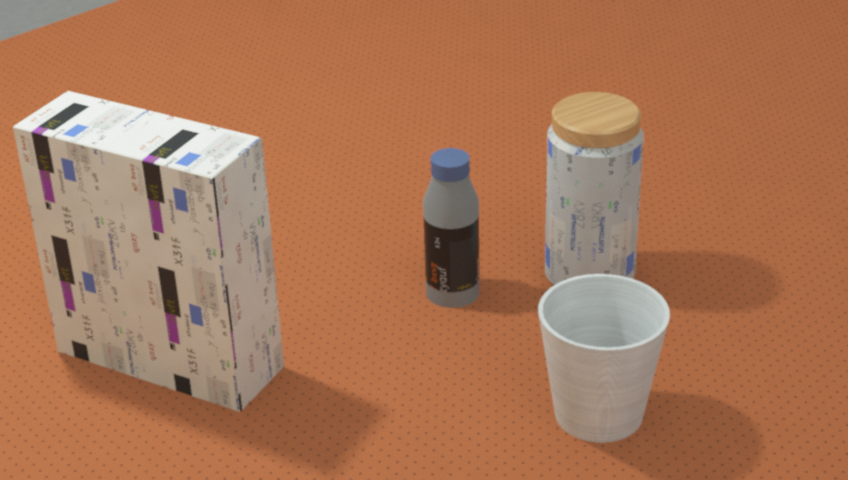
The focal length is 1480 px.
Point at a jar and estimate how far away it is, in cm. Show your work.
Position in the image: (593, 186)
Edge pixels: (547, 187), (639, 189)
Span in the image = √((639 − 547)² + (189 − 187)²) = 92 px
True span ≈ 7.1 cm
Distance = focal length × true span / span in the image = 1480 × 7.1 / 92 = 114.2 cm
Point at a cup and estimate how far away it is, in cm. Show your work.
Position in the image: (601, 376)
Edge pixels: (571, 434), (613, 275)
Span in the image = √((613 − 571)² + (434 − 275)²) = 164 px
True span ≈ 11.7 cm
Distance = focal length × true span / span in the image = 1480 × 11.7 / 164 = 105.6 cm
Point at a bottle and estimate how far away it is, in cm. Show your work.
Position in the image: (451, 231)
Edge pixels: (450, 148), (452, 307)
Span in the image = √((452 − 450)² + (307 − 148)²) = 159 px
True span ≈ 13.1 cm
Distance = focal length × true span / span in the image = 1480 × 13.1 / 159 = 121.9 cm
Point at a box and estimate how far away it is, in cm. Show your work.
Position in the image: (154, 245)
Edge pixels: (135, 107), (162, 385)
Span in the image = √((162 − 135)² + (385 − 107)²) = 279 px
True span ≈ 21.0 cm
Distance = focal length × true span / span in the image = 1480 × 21.0 / 279 = 111.4 cm
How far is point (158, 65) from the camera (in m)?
1.573
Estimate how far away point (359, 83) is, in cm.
152.5
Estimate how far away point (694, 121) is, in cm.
143.7
